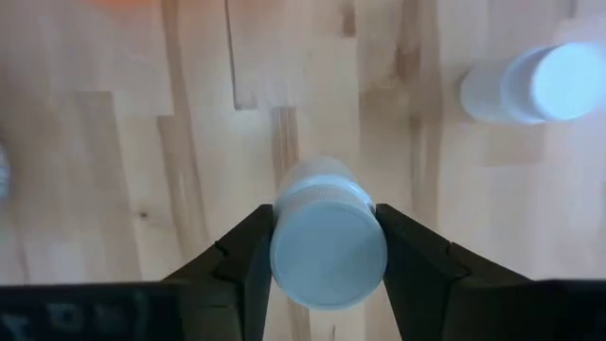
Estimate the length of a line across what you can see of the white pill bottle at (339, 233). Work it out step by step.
Real span ≈ 3.1 cm
Edge pixels: (273, 233), (383, 233)
Apparent span = 383 - 273 = 110 px
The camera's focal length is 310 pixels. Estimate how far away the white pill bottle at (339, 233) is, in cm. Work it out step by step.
Depth = focal length * real span / apparent span = 310 * 3.1 / 110 = 8.7 cm
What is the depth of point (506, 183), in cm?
22.2
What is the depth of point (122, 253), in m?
0.240
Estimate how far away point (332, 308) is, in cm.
8.9
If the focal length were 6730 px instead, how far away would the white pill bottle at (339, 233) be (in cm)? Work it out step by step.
Depth = focal length * real span / apparent span = 6730 * 3.1 / 110 = 189.7 cm
